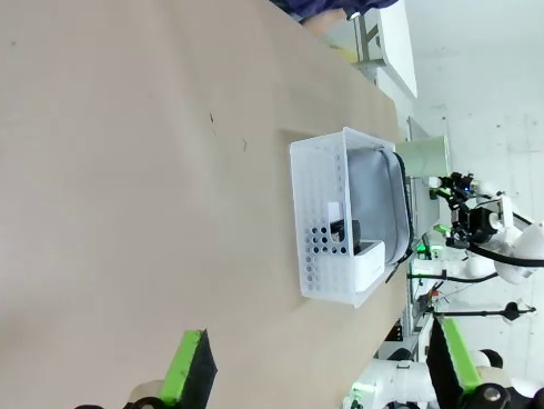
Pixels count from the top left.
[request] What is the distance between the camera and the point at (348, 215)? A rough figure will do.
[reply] 45 cm.
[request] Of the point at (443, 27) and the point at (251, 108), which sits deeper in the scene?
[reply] The point at (443, 27).
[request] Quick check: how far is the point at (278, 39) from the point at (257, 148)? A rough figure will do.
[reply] 16 cm.
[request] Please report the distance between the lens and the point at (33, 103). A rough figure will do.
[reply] 21 cm.
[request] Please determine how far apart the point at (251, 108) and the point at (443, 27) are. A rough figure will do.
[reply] 342 cm.
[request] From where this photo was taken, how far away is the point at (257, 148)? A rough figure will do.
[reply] 43 cm.
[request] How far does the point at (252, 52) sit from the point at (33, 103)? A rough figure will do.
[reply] 28 cm.
